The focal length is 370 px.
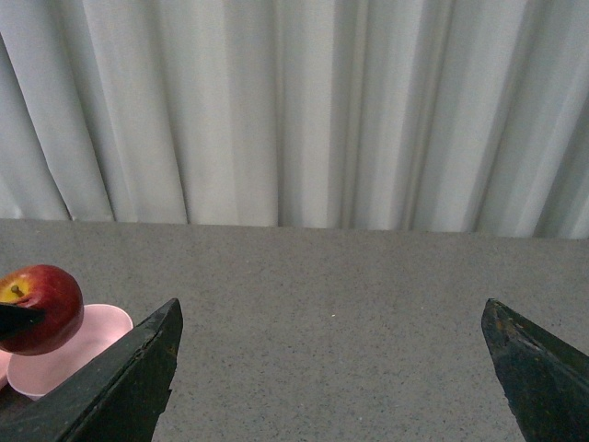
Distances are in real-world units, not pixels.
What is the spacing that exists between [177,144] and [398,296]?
439mm

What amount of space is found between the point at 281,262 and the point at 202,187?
8.19 inches

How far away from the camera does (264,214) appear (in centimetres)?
68.9

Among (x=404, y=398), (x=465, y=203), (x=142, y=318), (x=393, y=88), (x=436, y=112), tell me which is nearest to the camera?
(x=404, y=398)

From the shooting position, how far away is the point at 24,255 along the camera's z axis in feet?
2.004

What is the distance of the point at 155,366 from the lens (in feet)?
0.274

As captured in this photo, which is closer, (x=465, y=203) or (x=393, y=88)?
(x=393, y=88)

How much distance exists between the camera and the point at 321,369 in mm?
420

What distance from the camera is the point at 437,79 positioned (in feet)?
1.964

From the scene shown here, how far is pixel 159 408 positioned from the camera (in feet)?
0.286

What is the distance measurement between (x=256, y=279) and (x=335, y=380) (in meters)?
0.205

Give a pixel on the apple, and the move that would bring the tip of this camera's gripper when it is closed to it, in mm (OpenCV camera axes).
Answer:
(42, 305), offset (-211, 42, 192)

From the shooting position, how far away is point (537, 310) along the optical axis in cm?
50.4

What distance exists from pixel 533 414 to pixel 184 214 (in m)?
0.672

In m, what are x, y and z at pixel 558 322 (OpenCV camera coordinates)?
(0.353, 0.131, 0.486)

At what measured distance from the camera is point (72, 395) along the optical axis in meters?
0.065

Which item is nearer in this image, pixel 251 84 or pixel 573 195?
pixel 251 84

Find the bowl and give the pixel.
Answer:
[79,345]

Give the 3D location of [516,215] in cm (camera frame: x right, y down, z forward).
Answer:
(41.3, -1.8, 67.7)
